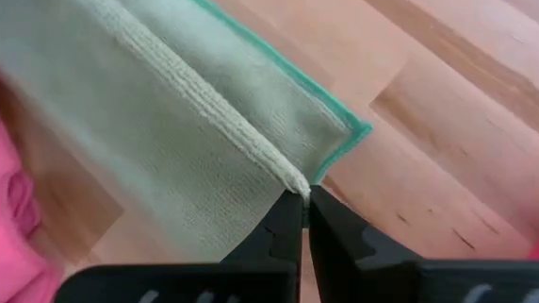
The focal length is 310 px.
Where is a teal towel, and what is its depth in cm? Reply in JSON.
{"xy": [198, 117], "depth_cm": 15.8}
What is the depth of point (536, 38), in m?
0.156
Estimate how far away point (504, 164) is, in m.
0.153
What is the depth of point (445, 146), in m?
0.157
